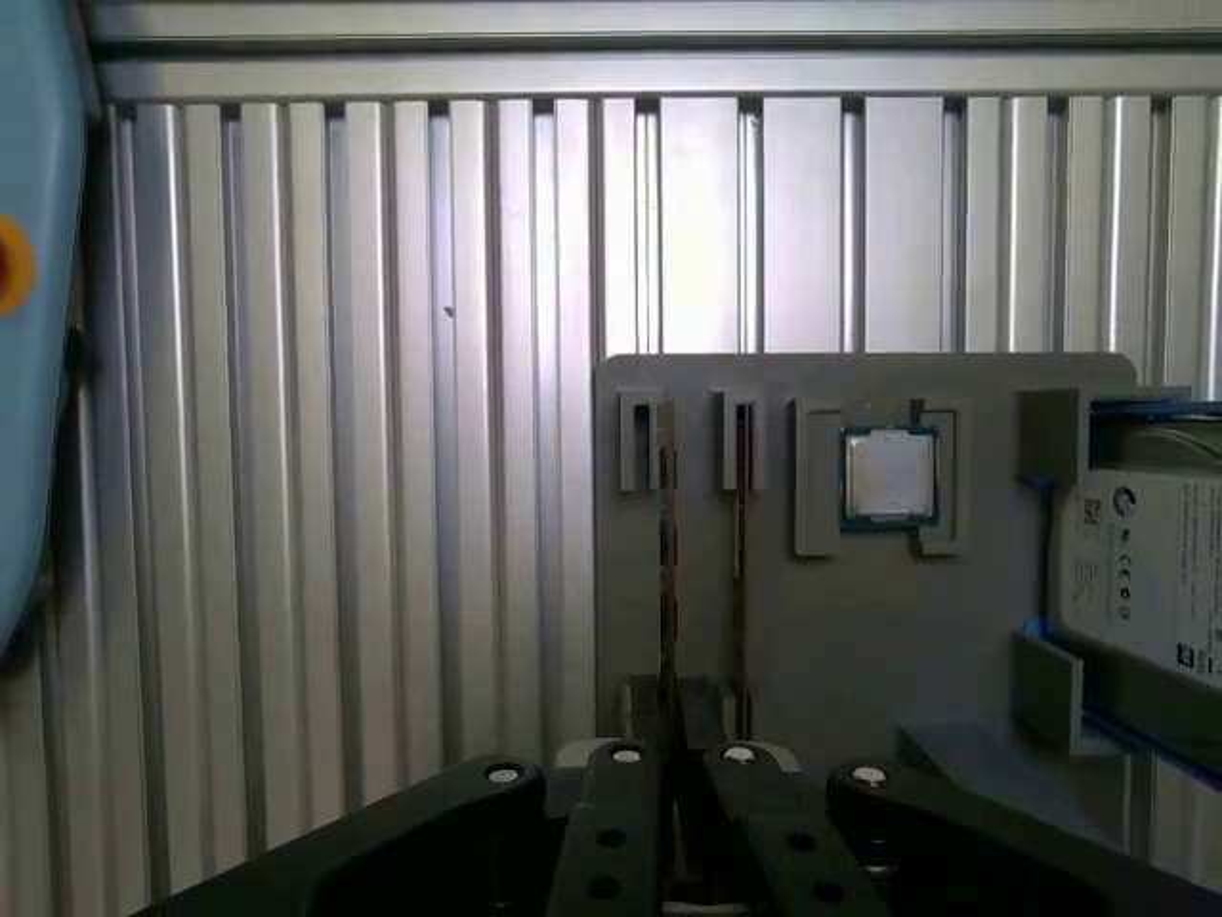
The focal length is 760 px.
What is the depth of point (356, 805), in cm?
29.8
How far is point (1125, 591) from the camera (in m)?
0.242
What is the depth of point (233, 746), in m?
0.297
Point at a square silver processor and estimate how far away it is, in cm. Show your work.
Location: (888, 463)
Edge pixels: (890, 428), (890, 524)
Apparent span = 524 - 428 = 96 px
True span ~ 3.5 cm
Depth = focal length * true span / apparent span = 760 * 3.5 / 96 = 27.7 cm
